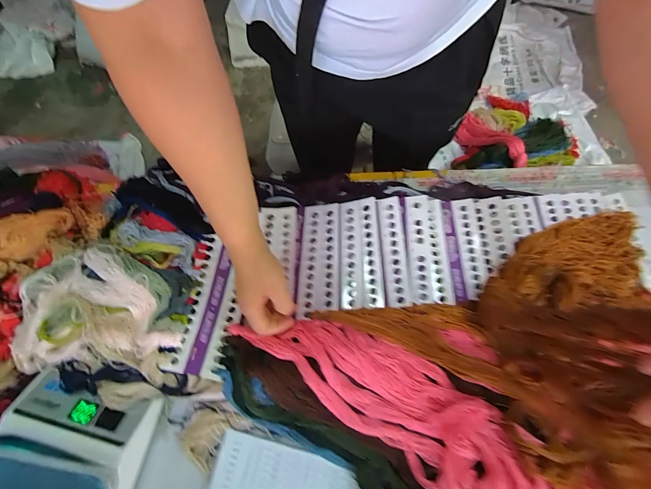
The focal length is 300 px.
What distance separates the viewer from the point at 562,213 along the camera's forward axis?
484 mm

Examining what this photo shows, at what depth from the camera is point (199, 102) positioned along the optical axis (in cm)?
28.8

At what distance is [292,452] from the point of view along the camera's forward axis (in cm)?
42.5

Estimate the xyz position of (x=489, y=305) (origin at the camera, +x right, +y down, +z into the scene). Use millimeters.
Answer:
(216, 80, 398)

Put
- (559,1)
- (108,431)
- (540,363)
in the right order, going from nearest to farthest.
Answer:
(540,363)
(108,431)
(559,1)

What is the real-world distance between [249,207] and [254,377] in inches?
8.76

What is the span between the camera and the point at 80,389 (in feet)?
1.422

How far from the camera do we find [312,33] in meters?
0.305

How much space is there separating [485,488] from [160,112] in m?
0.522

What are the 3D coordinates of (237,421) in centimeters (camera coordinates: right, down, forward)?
(-12.3, 24.9, 42.6)

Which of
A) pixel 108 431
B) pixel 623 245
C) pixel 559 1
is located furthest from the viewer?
pixel 559 1

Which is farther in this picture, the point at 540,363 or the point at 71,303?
the point at 71,303

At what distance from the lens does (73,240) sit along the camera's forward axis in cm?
51.3

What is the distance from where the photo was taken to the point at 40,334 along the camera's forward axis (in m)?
0.401

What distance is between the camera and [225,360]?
0.404 meters

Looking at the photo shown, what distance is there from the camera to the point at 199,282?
1.464ft

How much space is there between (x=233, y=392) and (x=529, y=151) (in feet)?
4.134

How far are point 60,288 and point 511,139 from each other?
129.5 cm

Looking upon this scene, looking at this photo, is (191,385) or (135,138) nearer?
(191,385)

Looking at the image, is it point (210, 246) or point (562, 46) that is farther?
point (562, 46)

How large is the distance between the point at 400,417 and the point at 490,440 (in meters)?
0.113

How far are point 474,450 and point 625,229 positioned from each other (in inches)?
16.15

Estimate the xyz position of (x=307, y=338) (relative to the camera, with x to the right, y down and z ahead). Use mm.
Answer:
(-23, 121, 389)
